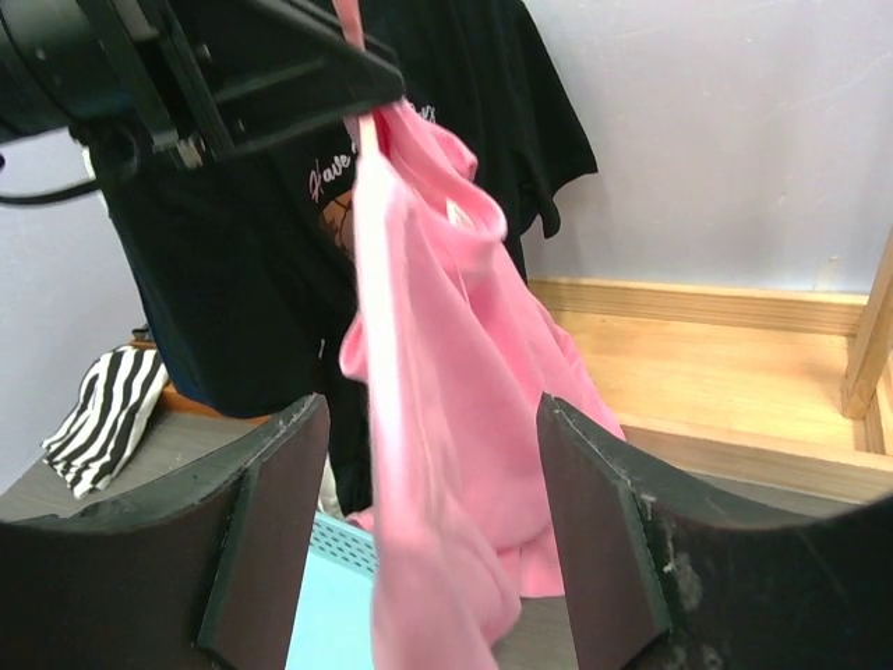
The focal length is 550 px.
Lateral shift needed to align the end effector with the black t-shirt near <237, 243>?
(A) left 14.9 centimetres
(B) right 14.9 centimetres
A
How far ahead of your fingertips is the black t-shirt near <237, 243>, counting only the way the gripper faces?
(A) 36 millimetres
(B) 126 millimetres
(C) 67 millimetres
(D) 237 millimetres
D
